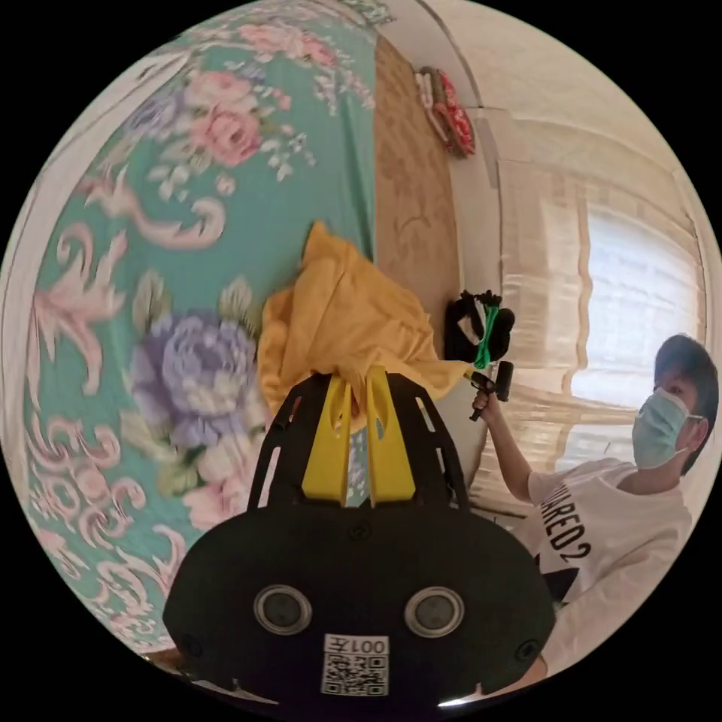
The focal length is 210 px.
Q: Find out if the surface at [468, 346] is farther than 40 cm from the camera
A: yes
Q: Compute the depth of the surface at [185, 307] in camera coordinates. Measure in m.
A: 0.112
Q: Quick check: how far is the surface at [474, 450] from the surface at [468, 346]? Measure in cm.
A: 106.7
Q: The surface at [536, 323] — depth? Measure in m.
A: 0.915
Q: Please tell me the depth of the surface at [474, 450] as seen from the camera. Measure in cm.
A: 141.0
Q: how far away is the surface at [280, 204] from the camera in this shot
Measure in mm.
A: 157
